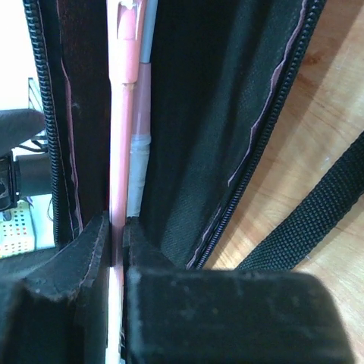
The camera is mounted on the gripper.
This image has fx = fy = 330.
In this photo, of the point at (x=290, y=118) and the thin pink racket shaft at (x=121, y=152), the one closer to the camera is the thin pink racket shaft at (x=121, y=152).
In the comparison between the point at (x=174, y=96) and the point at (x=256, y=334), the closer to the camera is the point at (x=256, y=334).
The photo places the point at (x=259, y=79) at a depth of 13.9 centimeters.
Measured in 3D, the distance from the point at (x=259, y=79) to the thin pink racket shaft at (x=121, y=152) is 6.8 centimeters.
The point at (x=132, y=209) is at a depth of 16.2 centimeters.
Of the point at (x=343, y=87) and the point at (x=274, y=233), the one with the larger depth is the point at (x=274, y=233).
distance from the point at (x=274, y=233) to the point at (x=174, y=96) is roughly 7.8 centimeters
